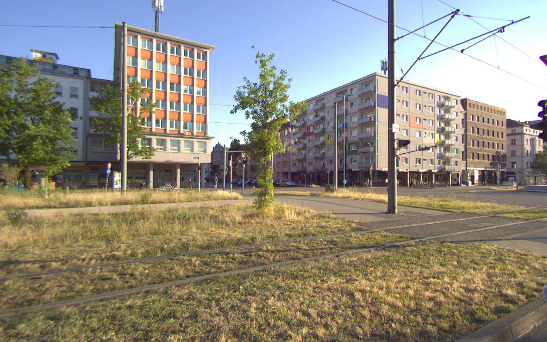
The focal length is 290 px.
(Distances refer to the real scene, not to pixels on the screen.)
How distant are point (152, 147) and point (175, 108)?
10.6 meters

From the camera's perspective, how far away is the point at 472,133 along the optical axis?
72.2 m

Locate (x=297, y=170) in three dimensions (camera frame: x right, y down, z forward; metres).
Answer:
(6.56, -0.14, 77.48)

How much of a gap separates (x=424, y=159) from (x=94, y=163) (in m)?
63.1

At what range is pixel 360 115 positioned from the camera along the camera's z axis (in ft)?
191

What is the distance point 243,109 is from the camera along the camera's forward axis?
32.9 feet

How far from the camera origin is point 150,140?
142ft

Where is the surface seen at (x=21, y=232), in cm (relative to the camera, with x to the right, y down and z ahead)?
(-684, 160, 792)

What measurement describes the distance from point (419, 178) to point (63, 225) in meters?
64.3

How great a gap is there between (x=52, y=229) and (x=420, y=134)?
218 feet

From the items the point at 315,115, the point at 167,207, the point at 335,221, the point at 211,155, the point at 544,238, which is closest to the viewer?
the point at 544,238

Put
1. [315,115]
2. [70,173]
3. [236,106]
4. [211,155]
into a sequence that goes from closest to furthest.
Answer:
1. [236,106]
2. [211,155]
3. [70,173]
4. [315,115]

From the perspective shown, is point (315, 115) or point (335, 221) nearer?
point (335, 221)

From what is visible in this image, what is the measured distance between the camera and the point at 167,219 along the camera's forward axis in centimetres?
975

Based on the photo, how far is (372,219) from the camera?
31.9 feet

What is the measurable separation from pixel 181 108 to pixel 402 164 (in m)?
43.6

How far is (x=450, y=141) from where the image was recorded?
65617mm

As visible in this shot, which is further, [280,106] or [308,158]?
[308,158]

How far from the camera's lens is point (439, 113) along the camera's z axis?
2567 inches

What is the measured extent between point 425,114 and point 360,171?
20.2 metres

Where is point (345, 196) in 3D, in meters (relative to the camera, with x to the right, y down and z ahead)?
(4.60, 1.55, 18.46)

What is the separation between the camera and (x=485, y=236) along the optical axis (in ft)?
23.2

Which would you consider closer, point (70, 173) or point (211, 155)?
point (211, 155)
